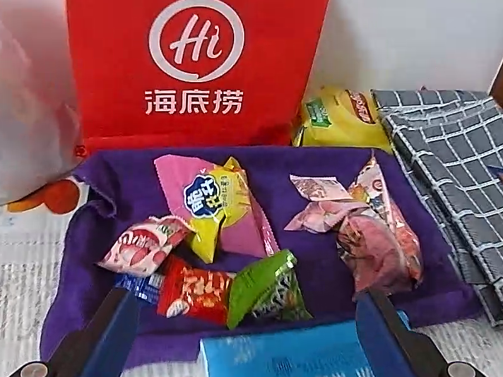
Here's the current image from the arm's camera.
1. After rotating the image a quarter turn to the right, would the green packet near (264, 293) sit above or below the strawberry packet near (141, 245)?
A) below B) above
A)
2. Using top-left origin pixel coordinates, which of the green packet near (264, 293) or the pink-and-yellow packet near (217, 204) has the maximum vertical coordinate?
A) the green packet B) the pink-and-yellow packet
A)
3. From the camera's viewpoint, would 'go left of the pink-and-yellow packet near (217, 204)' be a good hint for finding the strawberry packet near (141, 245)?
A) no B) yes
B)
